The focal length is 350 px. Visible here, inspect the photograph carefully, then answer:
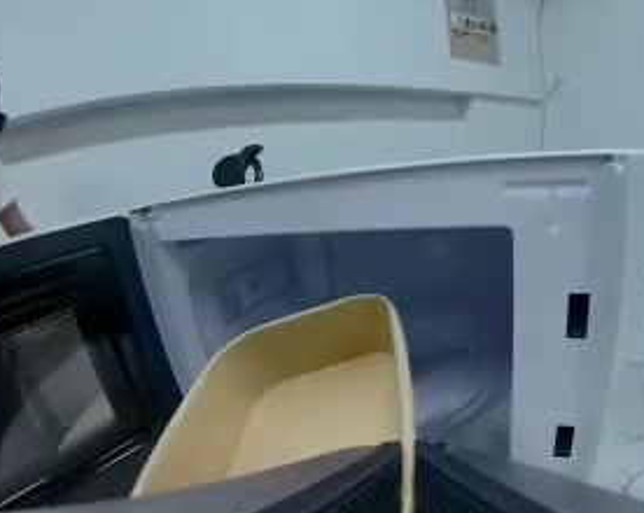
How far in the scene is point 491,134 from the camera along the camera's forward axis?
6.687ft

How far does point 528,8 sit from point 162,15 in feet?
7.52

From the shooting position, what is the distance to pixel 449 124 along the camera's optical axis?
79.55 inches

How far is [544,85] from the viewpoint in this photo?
2.05 meters

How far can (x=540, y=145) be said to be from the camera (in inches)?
85.85

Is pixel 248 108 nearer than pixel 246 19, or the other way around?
pixel 246 19

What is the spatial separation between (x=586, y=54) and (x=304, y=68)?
1.84 metres

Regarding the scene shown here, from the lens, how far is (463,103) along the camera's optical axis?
2005mm

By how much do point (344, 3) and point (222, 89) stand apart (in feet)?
2.41

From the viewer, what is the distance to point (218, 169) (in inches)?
58.79

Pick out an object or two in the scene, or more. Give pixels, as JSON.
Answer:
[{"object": "food container", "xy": [276, 409]}]

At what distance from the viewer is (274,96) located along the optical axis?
167.5cm

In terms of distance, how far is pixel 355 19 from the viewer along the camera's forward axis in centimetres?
158.9

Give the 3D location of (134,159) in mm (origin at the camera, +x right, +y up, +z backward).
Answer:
(-843, 422, -1524)

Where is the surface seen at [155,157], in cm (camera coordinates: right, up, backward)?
(-75.5, 43.6, -155.1)

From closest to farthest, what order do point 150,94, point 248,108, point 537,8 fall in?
point 150,94 < point 248,108 < point 537,8

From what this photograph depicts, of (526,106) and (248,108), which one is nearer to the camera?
(248,108)

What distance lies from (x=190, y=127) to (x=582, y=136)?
235.5 centimetres
